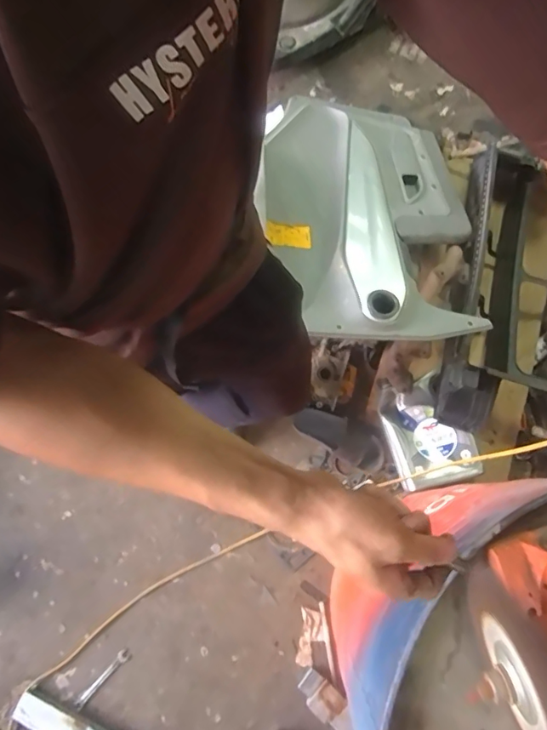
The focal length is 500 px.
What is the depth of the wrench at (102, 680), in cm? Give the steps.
Edges: (128, 650), (75, 707)
True span parallel to the image plane ≈ 19.5 cm
Apparent span = √((128 − 75)² + (707 − 650)²) = 78 px
Depth = focal length × true span ÷ apparent span = 500 × 19.5 ÷ 78 = 125.0 cm
